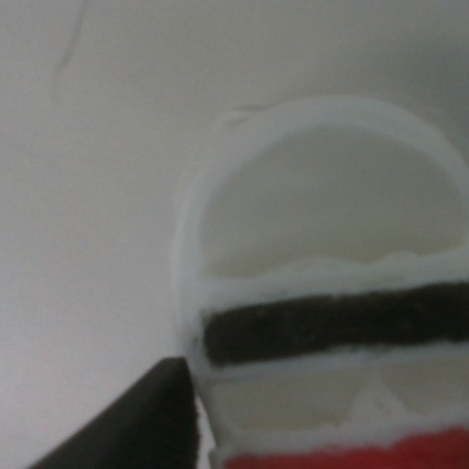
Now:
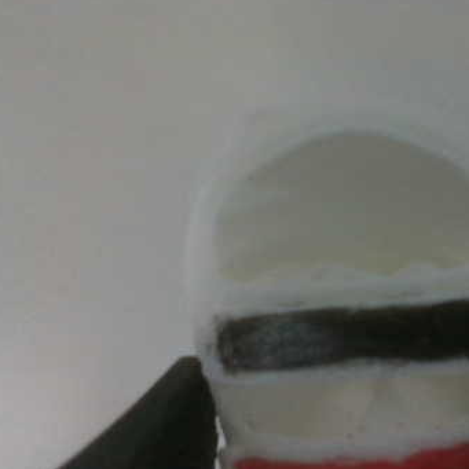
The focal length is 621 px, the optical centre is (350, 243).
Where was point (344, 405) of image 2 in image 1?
moved
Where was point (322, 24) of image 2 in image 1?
out of view
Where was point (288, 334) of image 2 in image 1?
moved
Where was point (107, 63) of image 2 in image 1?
out of view
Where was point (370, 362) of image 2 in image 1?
moved
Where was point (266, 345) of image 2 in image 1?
moved
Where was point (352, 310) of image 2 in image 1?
moved
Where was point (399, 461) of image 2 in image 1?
moved
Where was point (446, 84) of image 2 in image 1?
out of view
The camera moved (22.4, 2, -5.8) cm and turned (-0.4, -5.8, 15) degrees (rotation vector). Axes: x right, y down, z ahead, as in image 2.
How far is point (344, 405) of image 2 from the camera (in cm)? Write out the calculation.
In image 1: it moved, so can't triangulate
Estimated depth: about 9.2 cm
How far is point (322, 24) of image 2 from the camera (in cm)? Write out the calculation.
In image 1: out of view, so can't triangulate
Estimated depth: about 17.6 cm
